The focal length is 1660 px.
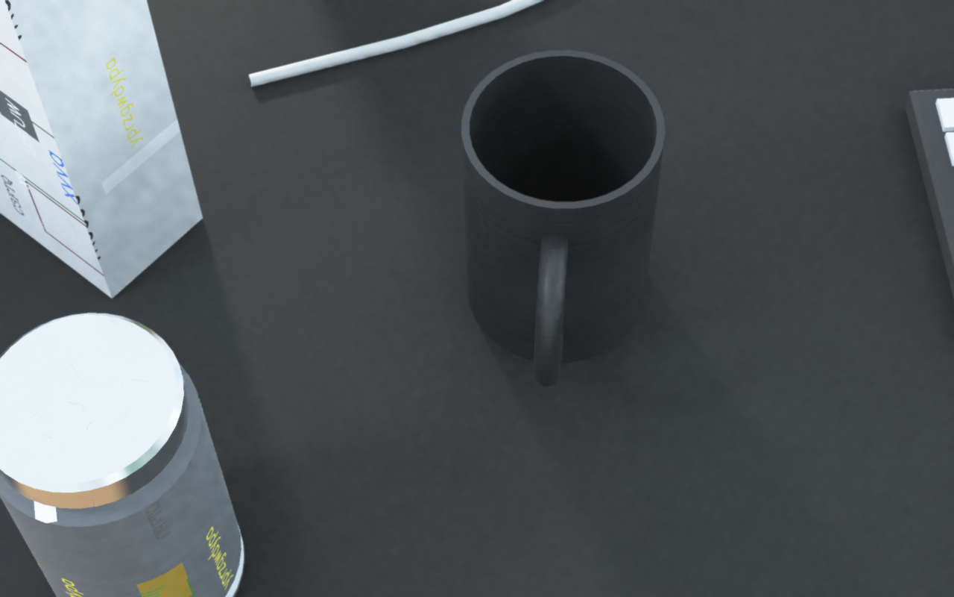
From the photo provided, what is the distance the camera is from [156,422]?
51.7 cm

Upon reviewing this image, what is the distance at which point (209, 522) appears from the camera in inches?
22.38

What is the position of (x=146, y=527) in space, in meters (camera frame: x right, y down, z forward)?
(-0.106, 0.073, 0.533)

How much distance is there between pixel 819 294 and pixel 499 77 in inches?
6.78

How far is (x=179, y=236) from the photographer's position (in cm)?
71.7

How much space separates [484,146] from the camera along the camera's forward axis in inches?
25.64

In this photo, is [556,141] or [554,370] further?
[556,141]

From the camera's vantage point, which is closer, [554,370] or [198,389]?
[554,370]

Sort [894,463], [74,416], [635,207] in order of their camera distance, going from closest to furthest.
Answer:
[74,416] < [635,207] < [894,463]

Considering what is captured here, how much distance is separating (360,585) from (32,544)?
0.132 m

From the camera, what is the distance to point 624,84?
0.631 meters

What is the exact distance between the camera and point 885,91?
75.8cm

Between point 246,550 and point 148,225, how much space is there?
0.146 metres

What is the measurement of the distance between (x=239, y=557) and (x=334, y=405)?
0.268ft

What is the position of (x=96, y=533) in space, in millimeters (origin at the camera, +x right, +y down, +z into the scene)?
(-120, 74, 525)

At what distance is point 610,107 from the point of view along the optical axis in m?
0.647

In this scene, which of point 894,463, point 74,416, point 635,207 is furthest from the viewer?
point 894,463

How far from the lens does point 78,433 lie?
51.5 cm

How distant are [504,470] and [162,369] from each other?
6.86 inches

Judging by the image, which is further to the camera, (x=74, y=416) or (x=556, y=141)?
(x=556, y=141)

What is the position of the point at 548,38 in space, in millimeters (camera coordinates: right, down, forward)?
(34, -122, 779)

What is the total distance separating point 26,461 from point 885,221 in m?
0.386

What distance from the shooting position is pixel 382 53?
0.773 metres
